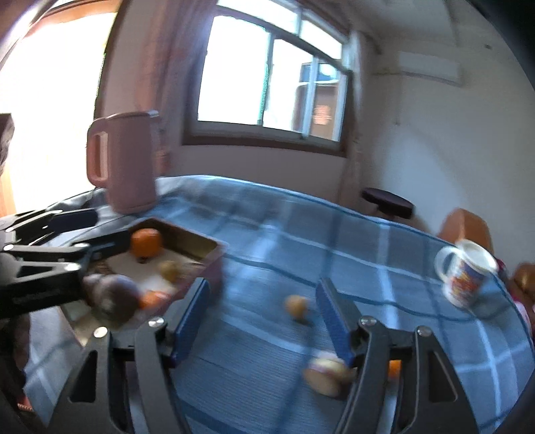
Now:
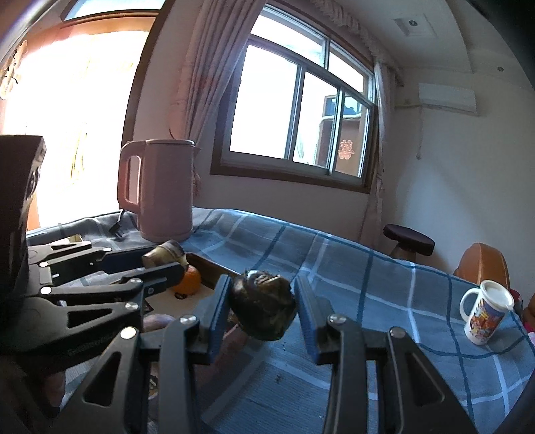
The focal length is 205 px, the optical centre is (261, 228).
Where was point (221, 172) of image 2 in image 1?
[193, 142]
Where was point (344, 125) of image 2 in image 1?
[319, 91]
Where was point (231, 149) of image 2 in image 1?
[201, 118]
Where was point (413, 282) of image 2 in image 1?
[387, 239]
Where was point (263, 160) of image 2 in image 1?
[235, 127]
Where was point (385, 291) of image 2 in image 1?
[355, 248]
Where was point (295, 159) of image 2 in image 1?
[268, 125]
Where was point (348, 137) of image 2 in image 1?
[324, 103]
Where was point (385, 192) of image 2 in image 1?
[363, 157]
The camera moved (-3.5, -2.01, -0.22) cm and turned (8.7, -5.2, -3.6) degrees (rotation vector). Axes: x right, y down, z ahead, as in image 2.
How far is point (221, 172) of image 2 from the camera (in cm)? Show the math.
In image 1: (193, 142)
Lens distortion: too large to triangulate
Depth by eye ≈ 121.6 cm
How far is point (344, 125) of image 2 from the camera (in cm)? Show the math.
In image 1: (319, 91)
Lens distortion: too large to triangulate
Depth by eye ≈ 180.0 cm
